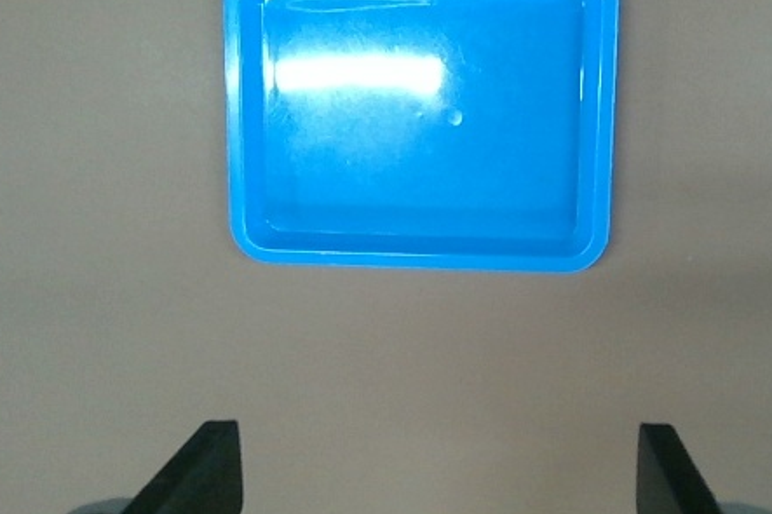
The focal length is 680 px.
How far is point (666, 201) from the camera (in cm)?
60.2
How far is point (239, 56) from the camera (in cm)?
57.8
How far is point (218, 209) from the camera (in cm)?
62.5
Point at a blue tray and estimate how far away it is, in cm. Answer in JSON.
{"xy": [424, 101], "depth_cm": 60.1}
